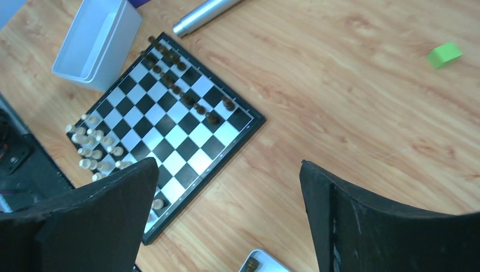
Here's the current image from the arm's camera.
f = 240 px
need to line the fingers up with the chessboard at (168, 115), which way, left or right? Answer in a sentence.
Relative to the gripper, the chessboard at (168, 115) is on the left.
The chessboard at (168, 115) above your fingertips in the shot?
Yes.
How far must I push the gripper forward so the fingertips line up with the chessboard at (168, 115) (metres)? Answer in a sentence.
Counting only the direction the gripper points, the chessboard at (168, 115) is ahead of the jaw tips by 0.221 m.
